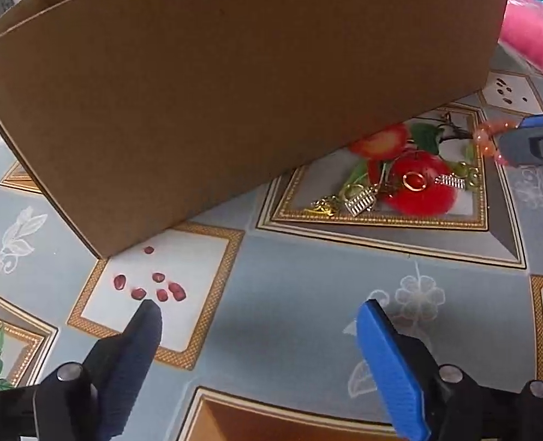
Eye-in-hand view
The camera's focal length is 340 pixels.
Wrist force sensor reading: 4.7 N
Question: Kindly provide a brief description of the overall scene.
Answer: A brown cardboard box rests on a surface covered with a grey-blue cloth patterned with framed panels, fruit and white flowers. Small gold-coloured pieces, including a ring and coiled parts, lie in front of the box, with orange beads farther to the right. Two dark gripper fingers with blue inner surfaces are visible at the bottom of the image.

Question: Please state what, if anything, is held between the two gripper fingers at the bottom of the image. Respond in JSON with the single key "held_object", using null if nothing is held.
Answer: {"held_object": null}

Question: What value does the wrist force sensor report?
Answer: The wrist force sensor reports 4.7 N.

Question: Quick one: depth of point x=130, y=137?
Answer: 11.4 cm from the camera.

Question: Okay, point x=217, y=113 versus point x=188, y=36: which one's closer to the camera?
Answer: Point x=188, y=36 is nearer the lens.

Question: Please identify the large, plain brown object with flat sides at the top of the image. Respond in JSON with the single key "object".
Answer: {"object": "cardboard box"}

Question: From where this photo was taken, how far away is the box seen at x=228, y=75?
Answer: 11.6 cm.

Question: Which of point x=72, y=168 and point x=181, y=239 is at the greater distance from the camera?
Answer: Point x=181, y=239, it's more distant.

